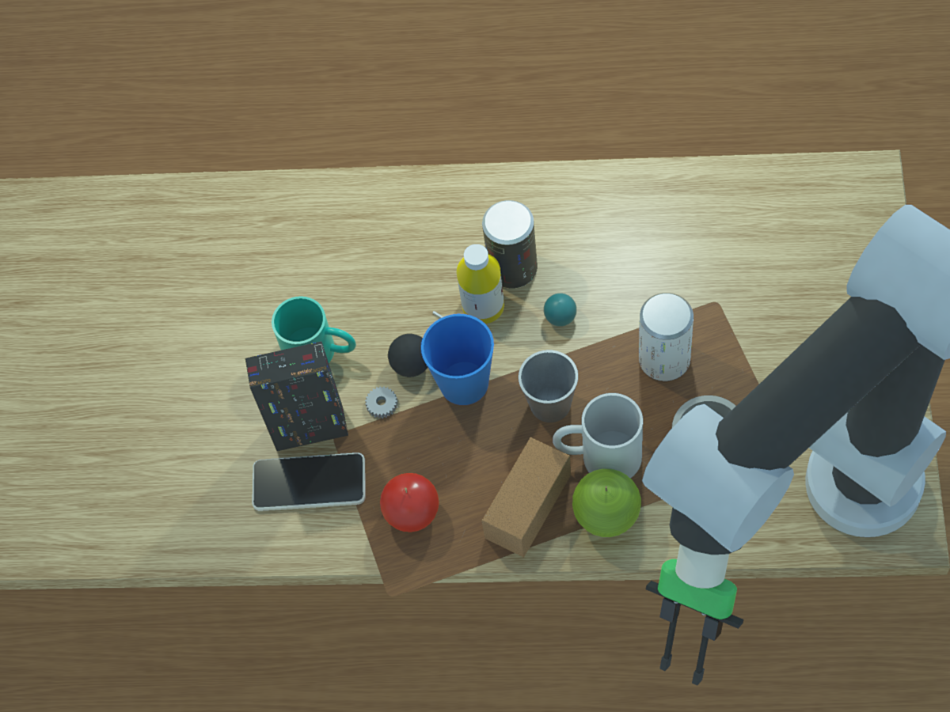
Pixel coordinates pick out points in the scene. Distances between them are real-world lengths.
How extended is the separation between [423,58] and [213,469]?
1372 millimetres

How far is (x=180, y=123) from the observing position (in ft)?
11.047

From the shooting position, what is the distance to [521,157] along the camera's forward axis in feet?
10.740

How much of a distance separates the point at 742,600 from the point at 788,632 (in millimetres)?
89

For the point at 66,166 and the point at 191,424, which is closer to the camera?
the point at 191,424

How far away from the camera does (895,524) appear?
2121mm

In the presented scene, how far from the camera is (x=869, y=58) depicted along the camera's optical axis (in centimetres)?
331.7

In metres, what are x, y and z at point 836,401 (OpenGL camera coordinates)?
(0.361, -0.045, -1.758)

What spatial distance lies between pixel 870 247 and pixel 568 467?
1.953 ft

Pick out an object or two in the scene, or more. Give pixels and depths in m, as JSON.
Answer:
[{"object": "gear", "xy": [381, 408], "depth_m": 2.261}, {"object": "mug", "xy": [307, 327], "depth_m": 2.330}]

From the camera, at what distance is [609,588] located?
2873 millimetres

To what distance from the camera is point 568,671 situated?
2.815 meters

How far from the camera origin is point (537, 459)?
2.158 metres

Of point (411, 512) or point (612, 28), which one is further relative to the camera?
point (612, 28)

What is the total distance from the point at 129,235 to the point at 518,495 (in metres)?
0.689

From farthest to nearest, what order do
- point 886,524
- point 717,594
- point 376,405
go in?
point 376,405 → point 886,524 → point 717,594

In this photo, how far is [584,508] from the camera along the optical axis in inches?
83.39

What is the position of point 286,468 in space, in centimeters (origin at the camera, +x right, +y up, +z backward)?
(-23.8, -14.3, -223.4)
